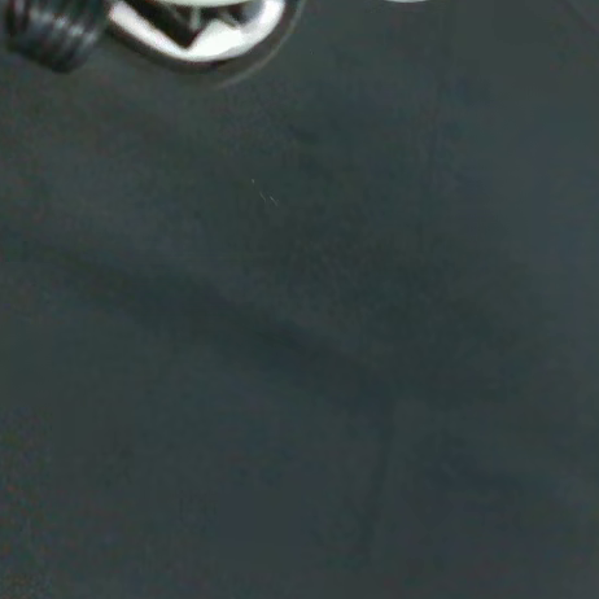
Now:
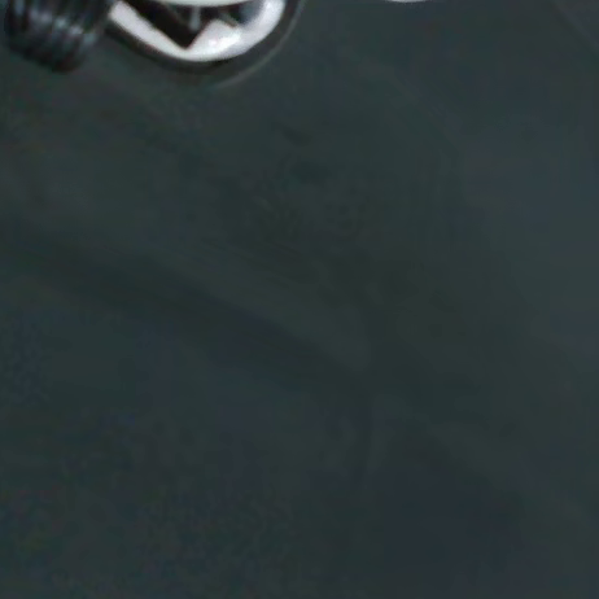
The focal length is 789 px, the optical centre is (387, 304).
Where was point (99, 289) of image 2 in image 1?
[105, 289]
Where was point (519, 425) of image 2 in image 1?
[542, 423]
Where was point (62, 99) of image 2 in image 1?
[64, 101]
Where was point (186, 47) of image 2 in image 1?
[186, 47]
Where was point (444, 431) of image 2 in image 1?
[464, 429]
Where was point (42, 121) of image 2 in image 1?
[43, 123]
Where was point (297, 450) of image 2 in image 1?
[312, 450]
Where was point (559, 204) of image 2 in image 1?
[576, 198]
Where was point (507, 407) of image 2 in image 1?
[529, 405]
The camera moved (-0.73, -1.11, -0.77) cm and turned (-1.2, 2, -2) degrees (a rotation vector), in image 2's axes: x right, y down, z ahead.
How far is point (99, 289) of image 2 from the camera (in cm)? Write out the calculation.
Match in image 1: (105, 289)
Lens distortion: small
Corrected for the turn = (105, 289) rotated by (1.2, -2, 2) degrees = (74, 262)
Parallax in y = 262 - 289 = -27 px
Pixels from centre = 262 - 304 = -42 px
Depth = (focal length * move down - pixels from centre * move ahead) / parallax = (789 * (-1.11) - (-42) * (-0.77)) / (-27) = (-875.79 - 32.34) / (-27) = -908.13 / (-27) = 33.6 cm
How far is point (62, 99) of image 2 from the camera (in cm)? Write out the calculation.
Match in image 1: (64, 101)
Lens distortion: small
Corrected for the turn = (64, 101) rotated by (1.2, -2, 2) degrees = (37, 68)
Parallax in y = 68 - 99 = -31 px
Pixels from centre = 68 - 304 = -236 px
Depth = (focal length * move down - pixels from centre * move ahead) / parallax = (789 * (-1.11) - (-236) * (-0.77)) / (-31) = (-875.79 - 181.72) / (-31) = -1057.51 / (-31) = 34.1 cm
